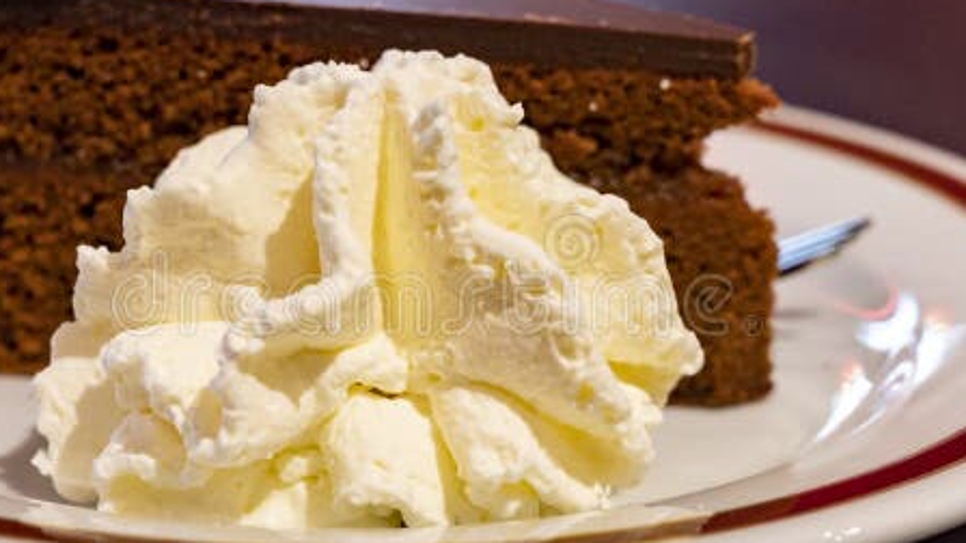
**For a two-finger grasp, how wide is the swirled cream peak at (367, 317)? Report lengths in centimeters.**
6.7 centimeters

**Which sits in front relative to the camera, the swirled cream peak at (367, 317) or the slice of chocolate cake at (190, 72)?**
the swirled cream peak

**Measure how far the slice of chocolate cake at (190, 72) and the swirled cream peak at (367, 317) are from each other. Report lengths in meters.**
0.075 meters

